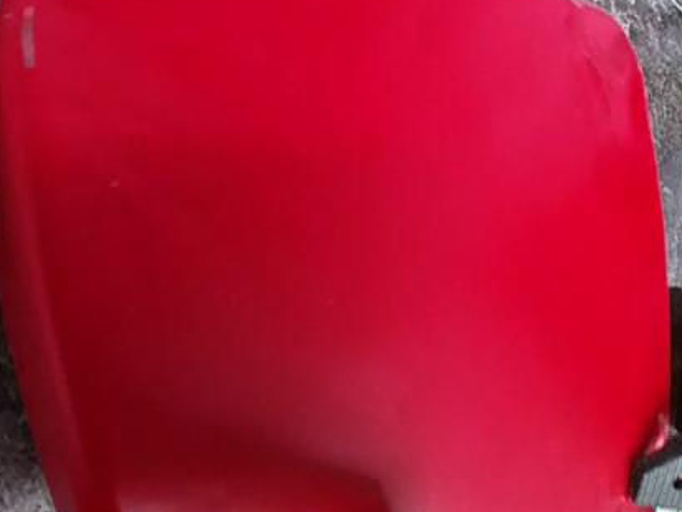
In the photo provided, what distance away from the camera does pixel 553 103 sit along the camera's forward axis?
133 mm

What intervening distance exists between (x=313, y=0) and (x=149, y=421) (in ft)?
0.24

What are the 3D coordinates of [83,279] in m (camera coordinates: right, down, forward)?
(-0.033, 0.003, 0.067)

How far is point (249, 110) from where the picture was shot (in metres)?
0.08

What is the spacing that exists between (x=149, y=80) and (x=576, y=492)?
0.14 meters

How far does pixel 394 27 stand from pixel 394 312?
53mm

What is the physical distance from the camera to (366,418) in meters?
0.09

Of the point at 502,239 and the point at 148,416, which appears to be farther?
the point at 502,239

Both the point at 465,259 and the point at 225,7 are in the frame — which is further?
the point at 465,259

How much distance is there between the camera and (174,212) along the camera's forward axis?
0.247ft

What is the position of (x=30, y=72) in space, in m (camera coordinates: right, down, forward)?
(-0.040, -0.024, 0.064)

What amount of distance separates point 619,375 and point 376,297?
0.10 meters

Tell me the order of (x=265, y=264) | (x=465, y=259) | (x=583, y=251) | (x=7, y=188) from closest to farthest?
(x=7, y=188) → (x=265, y=264) → (x=465, y=259) → (x=583, y=251)

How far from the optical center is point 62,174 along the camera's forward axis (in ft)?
0.22

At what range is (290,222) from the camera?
87 millimetres

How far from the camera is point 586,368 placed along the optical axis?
0.459 ft

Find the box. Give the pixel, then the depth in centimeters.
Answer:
(330,236), 9.1 centimeters

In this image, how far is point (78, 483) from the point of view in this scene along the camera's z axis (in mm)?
66
